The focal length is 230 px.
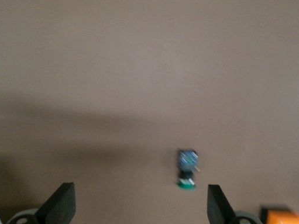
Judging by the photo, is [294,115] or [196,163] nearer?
[196,163]

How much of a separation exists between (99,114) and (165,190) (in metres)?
0.218

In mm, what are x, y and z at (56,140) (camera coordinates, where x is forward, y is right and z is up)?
(454, -182, -56)

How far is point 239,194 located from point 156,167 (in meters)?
0.209

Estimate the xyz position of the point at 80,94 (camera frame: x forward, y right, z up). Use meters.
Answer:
(0.449, -0.135, 0.035)

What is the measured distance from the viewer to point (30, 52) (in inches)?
16.84

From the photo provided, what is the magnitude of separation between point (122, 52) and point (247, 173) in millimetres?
385

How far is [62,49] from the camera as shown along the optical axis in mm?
434

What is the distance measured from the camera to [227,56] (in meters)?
0.473

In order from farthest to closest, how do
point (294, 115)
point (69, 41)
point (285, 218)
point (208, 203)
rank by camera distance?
1. point (294, 115)
2. point (285, 218)
3. point (69, 41)
4. point (208, 203)

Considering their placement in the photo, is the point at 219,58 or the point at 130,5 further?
the point at 219,58

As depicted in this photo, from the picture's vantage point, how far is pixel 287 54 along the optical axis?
19.17 inches

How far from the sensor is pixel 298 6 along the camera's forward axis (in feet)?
1.558

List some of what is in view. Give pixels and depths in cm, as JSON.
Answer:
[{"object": "green-capped button", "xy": [187, 168], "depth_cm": 46.8}]

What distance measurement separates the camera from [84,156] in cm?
46.5

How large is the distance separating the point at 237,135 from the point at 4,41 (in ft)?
1.654

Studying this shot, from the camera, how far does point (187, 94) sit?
1.556 feet

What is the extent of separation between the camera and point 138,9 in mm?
441
